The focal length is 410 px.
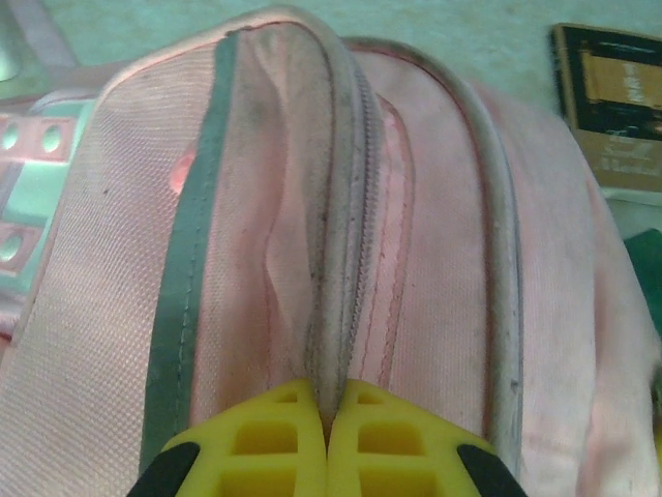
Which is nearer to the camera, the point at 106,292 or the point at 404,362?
the point at 404,362

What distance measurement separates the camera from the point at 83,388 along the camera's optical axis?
0.122 m

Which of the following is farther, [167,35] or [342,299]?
[167,35]

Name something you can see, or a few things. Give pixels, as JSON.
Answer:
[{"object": "backpack", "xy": [445, 207]}]

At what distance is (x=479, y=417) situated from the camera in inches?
3.93

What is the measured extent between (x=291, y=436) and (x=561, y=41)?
20.25 inches

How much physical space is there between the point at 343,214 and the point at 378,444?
0.154 ft

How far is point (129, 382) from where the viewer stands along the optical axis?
4.62 inches

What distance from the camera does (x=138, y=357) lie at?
0.390 ft

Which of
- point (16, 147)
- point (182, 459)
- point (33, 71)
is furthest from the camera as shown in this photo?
point (33, 71)

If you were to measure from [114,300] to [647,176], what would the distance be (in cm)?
44.2

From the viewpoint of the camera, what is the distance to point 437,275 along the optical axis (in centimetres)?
11.3

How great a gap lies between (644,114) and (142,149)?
469 millimetres

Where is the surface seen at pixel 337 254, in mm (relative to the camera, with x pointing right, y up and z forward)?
(3, 0, 88)

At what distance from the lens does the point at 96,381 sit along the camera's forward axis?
0.121m

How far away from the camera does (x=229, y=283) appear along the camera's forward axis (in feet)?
0.360

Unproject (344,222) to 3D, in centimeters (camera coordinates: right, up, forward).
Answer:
(0.5, 0.7, 9.1)

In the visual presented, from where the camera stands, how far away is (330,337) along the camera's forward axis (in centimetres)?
8.3
